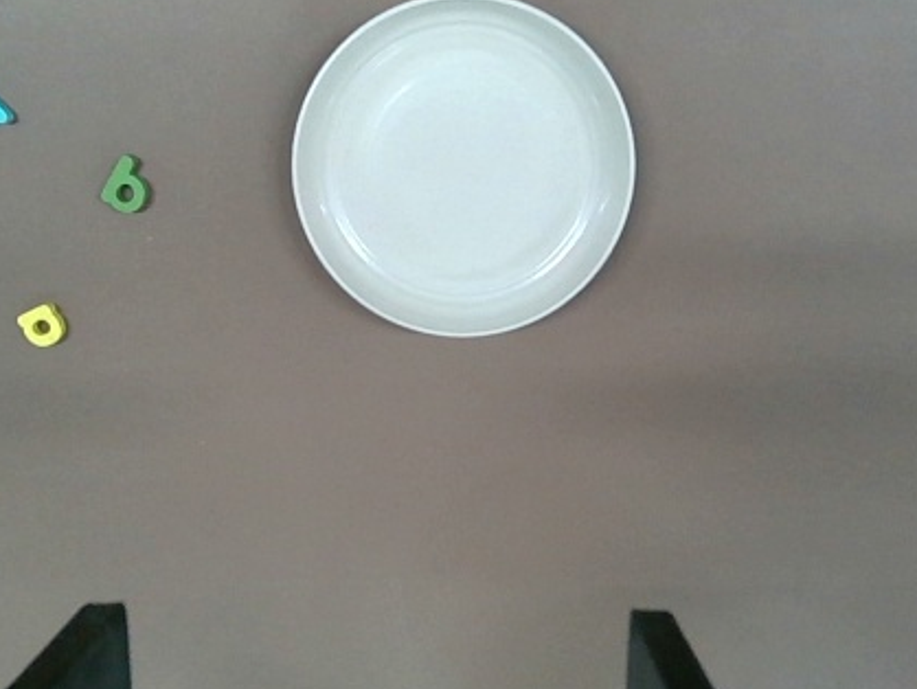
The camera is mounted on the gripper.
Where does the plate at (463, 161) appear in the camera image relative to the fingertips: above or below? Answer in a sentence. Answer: In the camera image, the plate at (463, 161) is above the fingertips.
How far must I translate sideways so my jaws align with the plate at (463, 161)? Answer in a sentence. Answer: To line the gripper up with the plate at (463, 161), it needs to move 2.7 centimetres right.
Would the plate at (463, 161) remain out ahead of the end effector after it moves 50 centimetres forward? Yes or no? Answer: no
